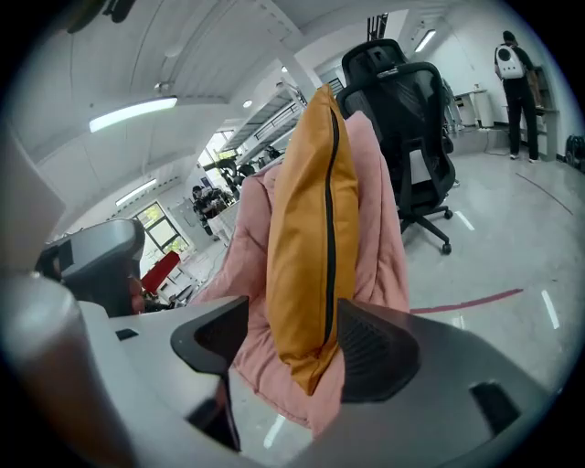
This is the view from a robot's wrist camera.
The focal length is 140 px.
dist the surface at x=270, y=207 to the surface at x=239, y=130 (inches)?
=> 86.8 inches
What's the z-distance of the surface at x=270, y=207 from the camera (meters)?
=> 0.612 meters
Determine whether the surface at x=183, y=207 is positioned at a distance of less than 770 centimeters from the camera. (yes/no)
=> yes
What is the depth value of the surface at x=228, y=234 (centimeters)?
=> 238.7 centimeters
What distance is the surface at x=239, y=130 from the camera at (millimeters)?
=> 1920 millimeters
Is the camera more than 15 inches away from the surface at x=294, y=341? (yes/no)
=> no
